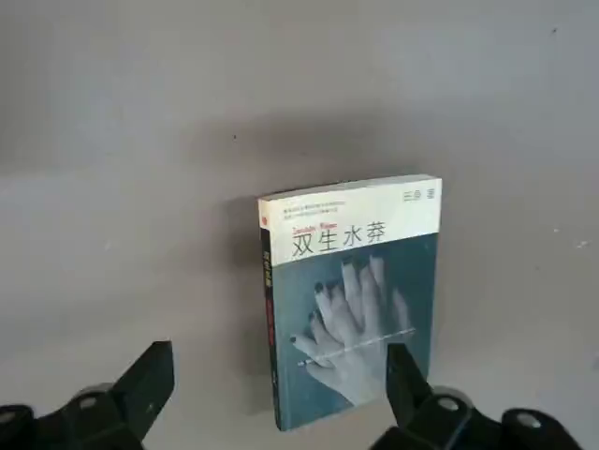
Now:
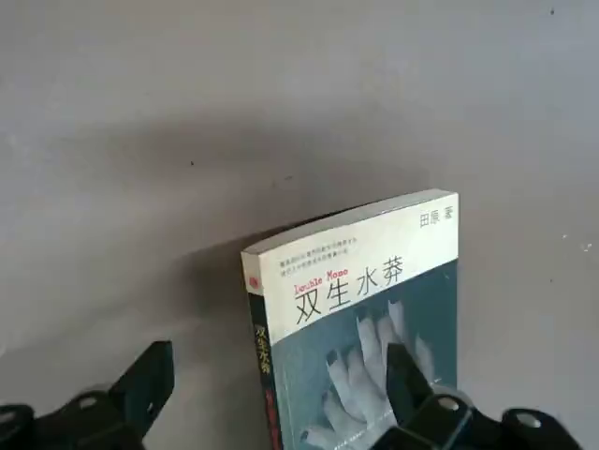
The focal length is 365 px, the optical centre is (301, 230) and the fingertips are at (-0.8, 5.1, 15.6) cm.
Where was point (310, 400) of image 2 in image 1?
[299, 315]
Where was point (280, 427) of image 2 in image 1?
[274, 328]
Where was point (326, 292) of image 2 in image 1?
[318, 238]
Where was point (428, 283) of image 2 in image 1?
[408, 248]
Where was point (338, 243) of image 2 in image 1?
[330, 203]
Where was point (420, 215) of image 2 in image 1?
[404, 192]
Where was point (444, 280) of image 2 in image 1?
[423, 249]
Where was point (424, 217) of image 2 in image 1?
[407, 194]
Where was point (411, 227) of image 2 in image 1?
[395, 200]
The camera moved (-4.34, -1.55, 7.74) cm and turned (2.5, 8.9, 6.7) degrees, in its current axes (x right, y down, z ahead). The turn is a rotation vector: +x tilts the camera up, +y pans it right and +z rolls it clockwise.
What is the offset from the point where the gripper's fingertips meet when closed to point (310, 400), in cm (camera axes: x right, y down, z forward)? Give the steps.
Same point in image 1: (299, 315)
Lens distortion: small
With the camera's turn undone = (299, 315) rotated by (-2.5, -8.9, -6.7) degrees = (253, 336)
Shift in y = 336 - 400 = -64 px
Pixels from centre = 336 - 230 = 106 px
Depth = (focal length × move down - pixels from centre × move ahead) / shift = (365 × (-1.55) - 106 × 7.74) / (-64) = (-565.75 - 820.44) / (-64) = -1386.19 / (-64) = 21.7 cm
Right of the camera = (x - centre x) × depth / focal length = (310 - 301) × 21.7 / 365 = 0.5 cm
Down from the camera = (y - centre y) × depth / focal length = (400 - 230) × 21.7 / 365 = 10.1 cm
From the fingertips = (right, down, depth) - fingertips = (0.5, 10.1, 21.7) - (-0.8, 5.1, 15.6) = (1.3, 5.0, 6.1) cm
Between the fingers? no
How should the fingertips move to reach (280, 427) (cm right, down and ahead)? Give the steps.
Same point in image 1: (274, 328)
Lens distortion: small
With the camera's turn undone = (274, 328) rotated by (-2.5, -8.9, -6.7) degrees = (228, 354)
Shift in y = 354 - 427 = -73 px
Pixels from centre = 354 - 230 = 124 px
Depth = (focal length × move down - pixels from centre × move ahead) / shift = (365 × (-1.55) - 124 × 7.74) / (-73) = (-565.75 - 959.76) / (-73) = -1525.51 / (-73) = 20.9 cm
Right of the camera ≈ -1.2 cm
Down from the camera ≈ 11.4 cm
From the fingertips = (right, down, depth) - fingertips = (-1.2, 11.4, 20.9) - (-0.8, 5.1, 15.6) = (-0.4, 6.3, 5.3) cm
Between the fingers? no
